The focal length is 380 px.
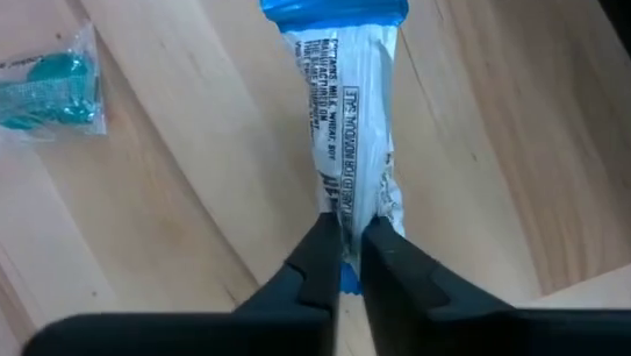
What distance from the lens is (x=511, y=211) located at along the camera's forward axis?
0.108m

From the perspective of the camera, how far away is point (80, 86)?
0.131 meters

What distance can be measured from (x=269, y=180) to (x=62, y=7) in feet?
0.316

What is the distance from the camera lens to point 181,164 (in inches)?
5.13

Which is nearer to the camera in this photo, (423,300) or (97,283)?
(423,300)

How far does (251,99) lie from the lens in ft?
0.398

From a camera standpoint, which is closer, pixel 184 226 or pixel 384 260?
pixel 384 260

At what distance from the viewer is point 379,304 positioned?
0.081 m

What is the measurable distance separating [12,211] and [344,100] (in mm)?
144

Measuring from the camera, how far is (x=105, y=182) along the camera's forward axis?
0.455 feet

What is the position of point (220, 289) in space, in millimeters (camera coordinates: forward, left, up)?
(134, 33, -39)

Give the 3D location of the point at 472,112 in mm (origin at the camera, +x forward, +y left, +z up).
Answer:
(107, -45, 19)

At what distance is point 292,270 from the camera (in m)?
0.073

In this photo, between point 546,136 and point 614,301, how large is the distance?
51mm

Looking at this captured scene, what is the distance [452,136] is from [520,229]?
3.3 centimetres

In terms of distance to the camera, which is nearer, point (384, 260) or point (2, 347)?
point (384, 260)

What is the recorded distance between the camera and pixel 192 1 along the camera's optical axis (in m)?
0.121
